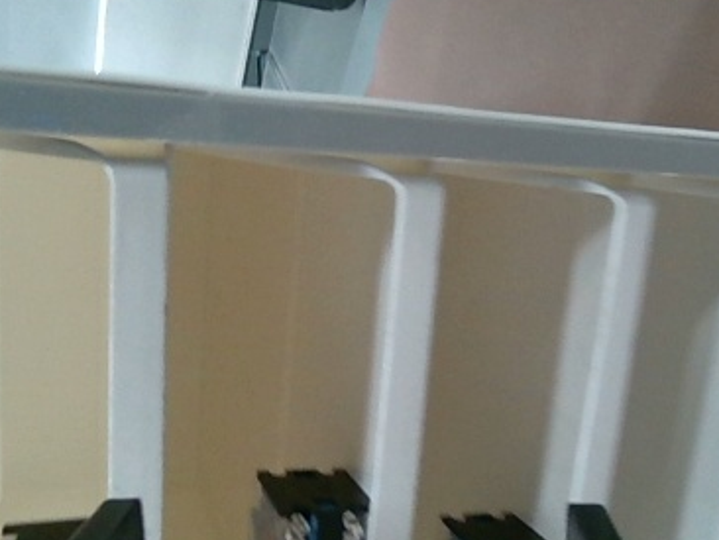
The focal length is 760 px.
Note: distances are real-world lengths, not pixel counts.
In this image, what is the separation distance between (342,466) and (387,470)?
41 millimetres

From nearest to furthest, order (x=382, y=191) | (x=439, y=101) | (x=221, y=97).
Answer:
(x=221, y=97), (x=382, y=191), (x=439, y=101)

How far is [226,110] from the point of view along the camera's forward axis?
0.160 metres

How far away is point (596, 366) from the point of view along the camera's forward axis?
0.222m

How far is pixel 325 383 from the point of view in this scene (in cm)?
24.6

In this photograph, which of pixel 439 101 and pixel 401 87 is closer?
pixel 439 101

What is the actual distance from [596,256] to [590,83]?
0.189 meters

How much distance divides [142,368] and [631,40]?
28.4 cm

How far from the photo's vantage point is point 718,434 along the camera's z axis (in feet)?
0.860

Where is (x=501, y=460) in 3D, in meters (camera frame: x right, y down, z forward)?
(0.050, 0.067, 0.264)

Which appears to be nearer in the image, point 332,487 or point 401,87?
point 332,487

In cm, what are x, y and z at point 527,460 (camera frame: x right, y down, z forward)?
(5.7, 6.5, 25.6)

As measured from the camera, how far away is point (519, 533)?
0.256 m

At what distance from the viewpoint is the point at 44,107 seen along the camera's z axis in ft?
0.490

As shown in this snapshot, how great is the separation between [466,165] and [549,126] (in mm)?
23

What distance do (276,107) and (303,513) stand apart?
0.402 feet

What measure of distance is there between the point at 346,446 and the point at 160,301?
92 millimetres

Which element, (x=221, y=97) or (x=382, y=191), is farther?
(x=382, y=191)

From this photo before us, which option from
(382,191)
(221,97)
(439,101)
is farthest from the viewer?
(439,101)

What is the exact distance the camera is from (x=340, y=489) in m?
0.230

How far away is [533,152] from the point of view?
18.7 centimetres

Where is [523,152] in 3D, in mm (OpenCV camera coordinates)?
(41, -29, 186)

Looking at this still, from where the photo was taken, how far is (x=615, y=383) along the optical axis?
0.728 ft
